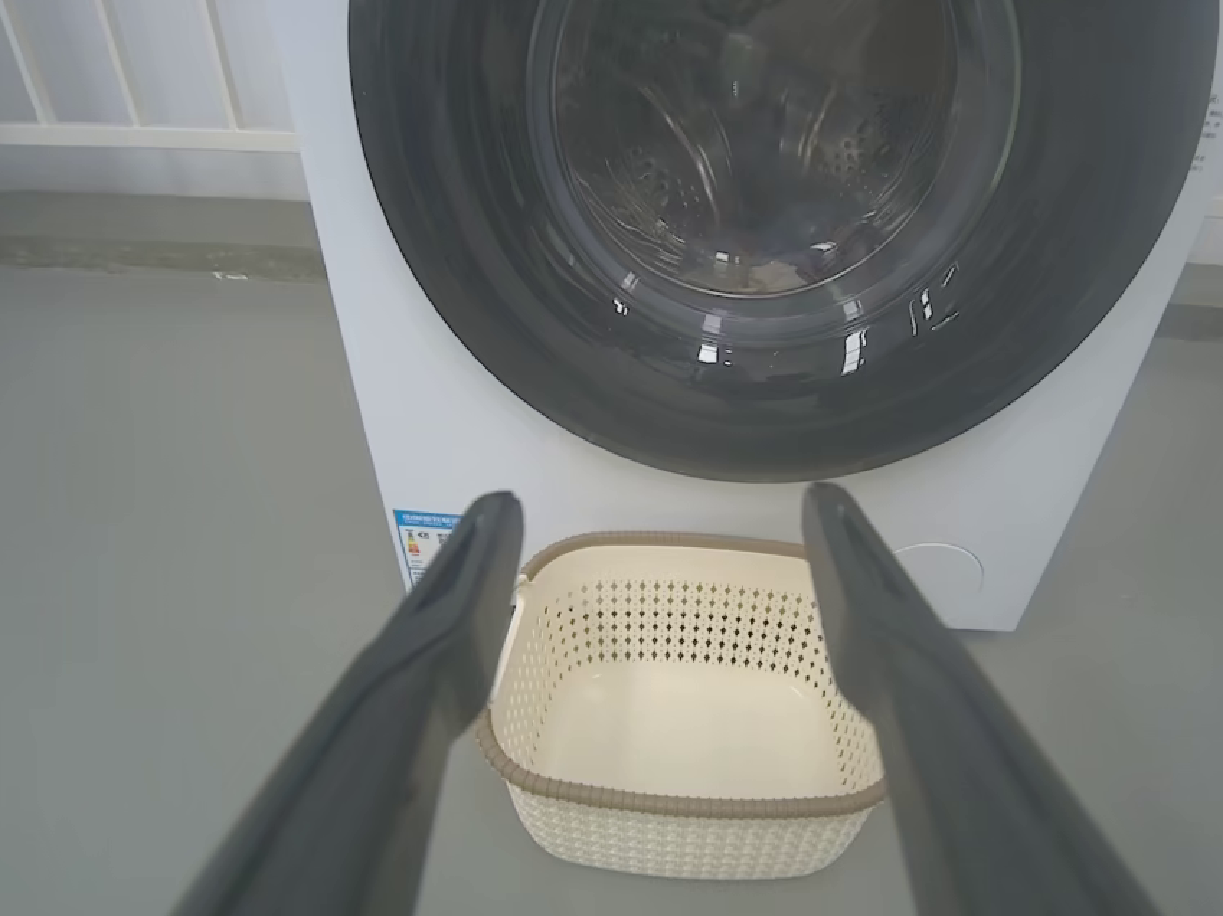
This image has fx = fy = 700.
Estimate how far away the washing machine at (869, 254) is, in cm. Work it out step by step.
Real size ≈ 56.6 cm
Opposite edges: (324, 254), (1186, 254)
Apparent size = 1186 - 324 = 862 px
Distance = focal length * real size / apparent size = 700 * 56.6 / 862 = 46.0 cm
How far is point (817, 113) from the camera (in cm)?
44.4
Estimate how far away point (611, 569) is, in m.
0.573
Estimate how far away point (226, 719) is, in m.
0.545
